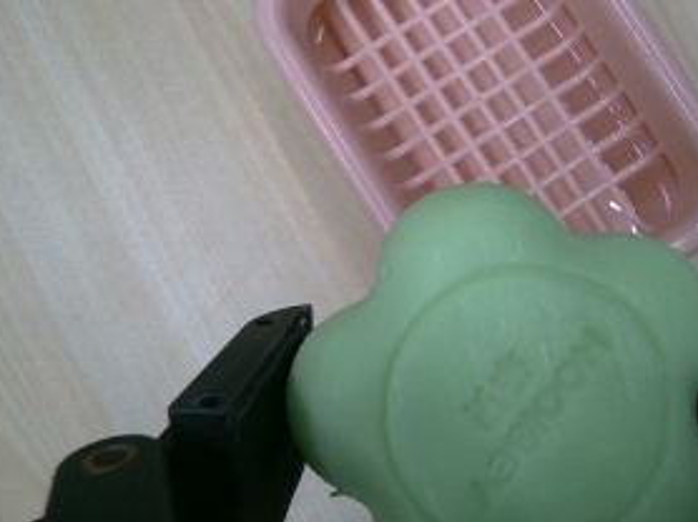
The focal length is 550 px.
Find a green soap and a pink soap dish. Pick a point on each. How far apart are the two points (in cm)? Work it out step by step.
Green soap: at (495, 387), depth ~ 6.8 cm
Pink soap dish: at (528, 94), depth ~ 15.2 cm
Difference across the image ~ 7.2 cm
Depth difference = 15.2 - 6.8 = 8.4 cm
Distance = sqrt(difference across the image**2 + depth difference**2) = sqrt(7.2**2 + 8.4**2) = 11.1 cm
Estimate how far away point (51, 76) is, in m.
0.175
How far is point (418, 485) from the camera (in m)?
0.070
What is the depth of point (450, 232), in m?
0.072
